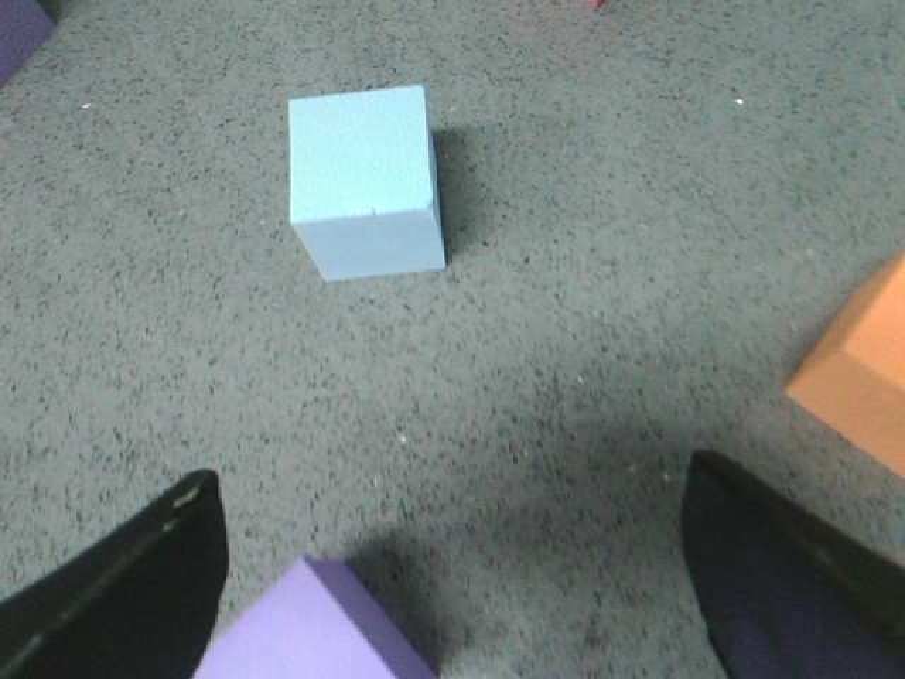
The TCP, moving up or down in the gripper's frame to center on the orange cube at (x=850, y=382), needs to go 1.6in down.
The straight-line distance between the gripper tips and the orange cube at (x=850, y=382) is 8.0in.
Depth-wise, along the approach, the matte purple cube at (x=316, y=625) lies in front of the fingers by 3.2in.
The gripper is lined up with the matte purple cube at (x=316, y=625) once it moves 1.8in left and 4.0in down.
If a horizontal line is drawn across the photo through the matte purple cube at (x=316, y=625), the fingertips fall above it.
